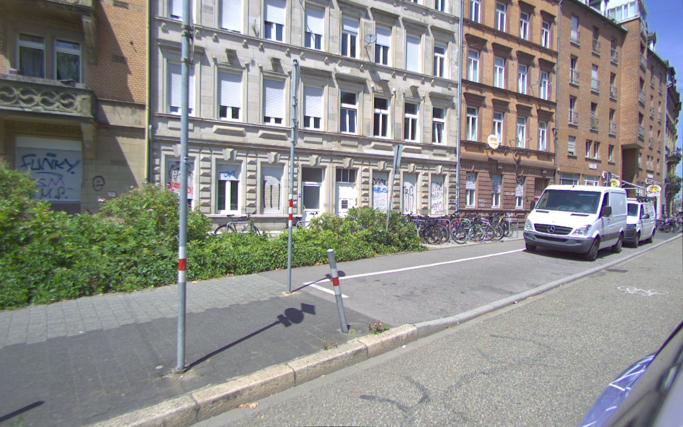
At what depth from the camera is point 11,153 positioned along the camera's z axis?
38.0 feet

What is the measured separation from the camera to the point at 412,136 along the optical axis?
18.6m

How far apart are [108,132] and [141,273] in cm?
911

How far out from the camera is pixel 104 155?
41.4 feet

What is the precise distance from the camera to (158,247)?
21.2 ft

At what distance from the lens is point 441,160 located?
19.1 metres

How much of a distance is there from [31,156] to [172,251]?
9.21 meters

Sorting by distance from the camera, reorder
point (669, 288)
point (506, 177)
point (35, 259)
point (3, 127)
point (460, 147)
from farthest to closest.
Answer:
point (506, 177)
point (460, 147)
point (3, 127)
point (669, 288)
point (35, 259)

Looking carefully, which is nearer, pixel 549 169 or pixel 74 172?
pixel 74 172

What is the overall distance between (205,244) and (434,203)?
14.6 metres

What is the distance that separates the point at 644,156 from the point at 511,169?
64.3 feet

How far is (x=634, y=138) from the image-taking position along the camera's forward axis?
2800 cm

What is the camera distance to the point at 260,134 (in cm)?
1505

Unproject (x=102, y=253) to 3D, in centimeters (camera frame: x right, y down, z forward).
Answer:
(-443, 79, 667)

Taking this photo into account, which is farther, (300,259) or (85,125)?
(85,125)

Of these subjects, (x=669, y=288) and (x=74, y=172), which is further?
(x=74, y=172)

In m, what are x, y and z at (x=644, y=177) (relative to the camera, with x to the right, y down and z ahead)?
(27.38, -2.71, 31.45)

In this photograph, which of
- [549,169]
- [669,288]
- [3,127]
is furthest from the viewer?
[549,169]

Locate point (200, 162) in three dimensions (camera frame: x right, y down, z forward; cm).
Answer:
(-544, -180, 1408)

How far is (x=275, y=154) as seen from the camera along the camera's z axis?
15.2 meters

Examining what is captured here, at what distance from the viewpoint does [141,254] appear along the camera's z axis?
617cm

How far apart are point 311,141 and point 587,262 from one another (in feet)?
36.6

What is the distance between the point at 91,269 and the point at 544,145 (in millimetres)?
26209
